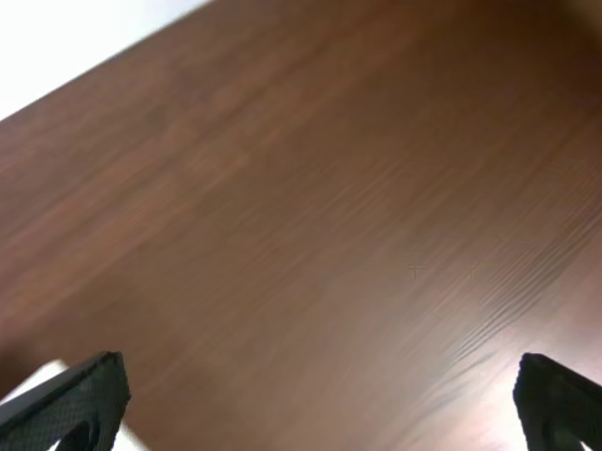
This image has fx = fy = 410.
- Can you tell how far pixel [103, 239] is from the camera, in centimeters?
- 32.1 centimeters
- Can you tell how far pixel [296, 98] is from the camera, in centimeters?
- 37.3 centimeters
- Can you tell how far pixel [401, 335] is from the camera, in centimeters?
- 34.3 centimeters
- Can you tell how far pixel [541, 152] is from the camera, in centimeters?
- 40.4 centimeters
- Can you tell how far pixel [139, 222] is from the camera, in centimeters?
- 32.8 centimeters
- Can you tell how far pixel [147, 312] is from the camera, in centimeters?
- 31.5 centimeters
